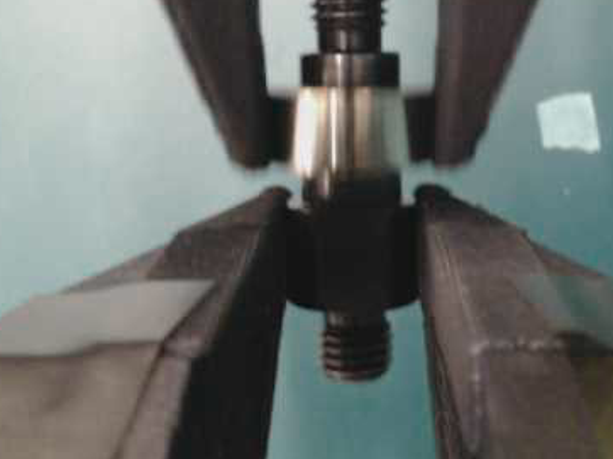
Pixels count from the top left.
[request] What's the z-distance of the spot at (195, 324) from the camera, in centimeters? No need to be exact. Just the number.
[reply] 9
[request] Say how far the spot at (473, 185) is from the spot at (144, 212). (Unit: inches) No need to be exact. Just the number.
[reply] 3
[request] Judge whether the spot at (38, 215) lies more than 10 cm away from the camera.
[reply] Yes
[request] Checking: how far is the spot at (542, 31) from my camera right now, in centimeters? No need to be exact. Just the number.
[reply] 22
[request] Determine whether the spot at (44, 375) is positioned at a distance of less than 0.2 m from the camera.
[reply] Yes
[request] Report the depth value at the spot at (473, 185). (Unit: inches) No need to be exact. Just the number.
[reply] 9
